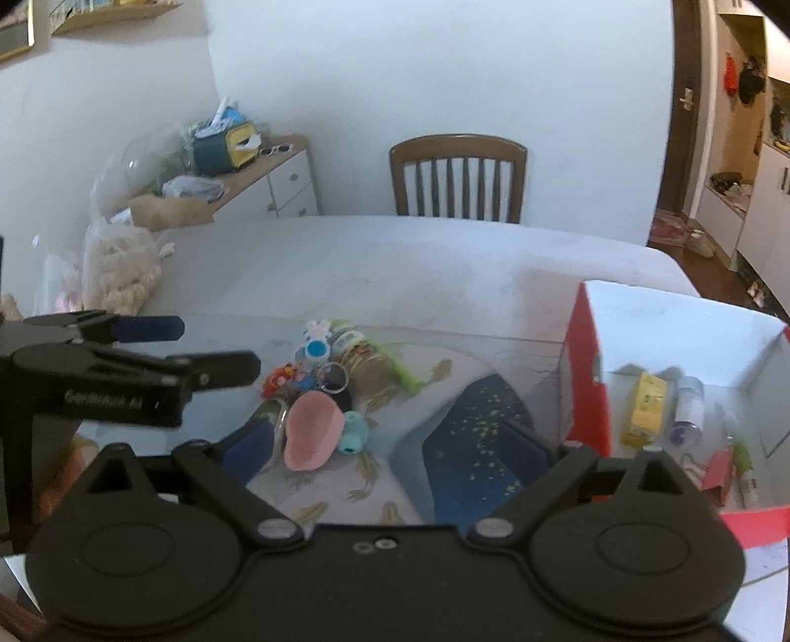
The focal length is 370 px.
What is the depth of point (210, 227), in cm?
74.6
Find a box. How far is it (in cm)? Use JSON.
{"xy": [585, 376], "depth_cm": 24.9}
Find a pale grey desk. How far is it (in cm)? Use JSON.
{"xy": [395, 257], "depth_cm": 54.7}
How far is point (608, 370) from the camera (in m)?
0.340
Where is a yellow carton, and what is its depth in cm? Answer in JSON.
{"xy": [644, 408], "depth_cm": 26.8}
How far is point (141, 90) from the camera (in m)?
0.730
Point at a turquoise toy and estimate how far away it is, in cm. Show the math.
Location: (354, 432)
Endpoints: (349, 454), (359, 412)
Size in pixels = sqrt((359 - 349)^2 + (454 - 412)^2) = 43 px
Real size: about 3.8 cm
Depth = focal length * real size / size in pixels = 370 * 3.8 / 43 = 32.7 cm
